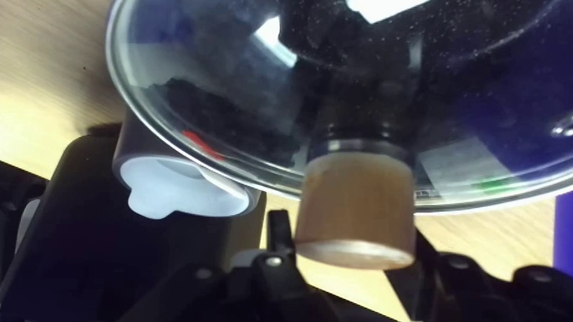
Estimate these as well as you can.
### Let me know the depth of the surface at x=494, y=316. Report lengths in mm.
97 mm

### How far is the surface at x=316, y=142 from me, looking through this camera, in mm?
161 mm

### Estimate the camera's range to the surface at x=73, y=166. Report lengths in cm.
36.4 cm

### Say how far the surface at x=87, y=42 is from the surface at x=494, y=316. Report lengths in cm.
28.0 cm

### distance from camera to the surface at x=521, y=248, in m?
0.471 m

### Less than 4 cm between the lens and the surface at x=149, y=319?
no

